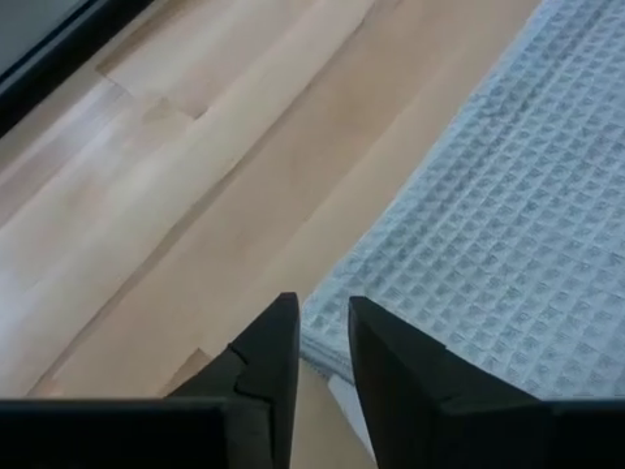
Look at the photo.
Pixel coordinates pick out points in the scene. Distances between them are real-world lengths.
the point at (276, 364) to the point at (258, 339) straight line: 0.4 inches.
estimated 3D distance, the point at (436, 386) to the point at (561, 210): 5.6 inches.
more distant: the point at (436, 386) or the point at (387, 154): The point at (387, 154).
